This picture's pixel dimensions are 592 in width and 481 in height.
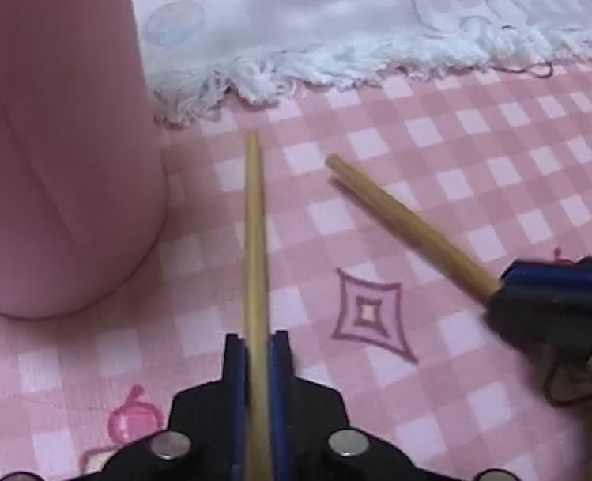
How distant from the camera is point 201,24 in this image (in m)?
0.190

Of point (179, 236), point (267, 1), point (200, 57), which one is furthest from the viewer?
point (267, 1)

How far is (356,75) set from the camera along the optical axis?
181mm

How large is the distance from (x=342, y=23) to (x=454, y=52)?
0.167ft

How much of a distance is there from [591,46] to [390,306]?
0.660 feet

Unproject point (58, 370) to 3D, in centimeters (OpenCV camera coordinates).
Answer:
(-6.6, 3.7, 12.2)

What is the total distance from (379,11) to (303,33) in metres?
0.043

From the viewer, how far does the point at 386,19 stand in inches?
8.03

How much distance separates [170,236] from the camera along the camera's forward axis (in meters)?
0.146

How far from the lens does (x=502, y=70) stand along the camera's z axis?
0.201 m

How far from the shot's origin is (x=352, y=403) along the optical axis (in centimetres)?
12.7

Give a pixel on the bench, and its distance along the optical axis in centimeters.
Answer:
[522, 139], 18.1 centimeters

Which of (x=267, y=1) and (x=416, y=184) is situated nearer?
(x=416, y=184)

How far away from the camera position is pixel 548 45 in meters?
0.205

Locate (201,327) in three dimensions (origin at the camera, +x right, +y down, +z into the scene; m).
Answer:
(-0.026, 0.024, 0.133)

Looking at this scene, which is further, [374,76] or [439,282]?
[374,76]

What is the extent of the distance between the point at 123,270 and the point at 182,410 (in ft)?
0.174

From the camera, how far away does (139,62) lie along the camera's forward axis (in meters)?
0.106
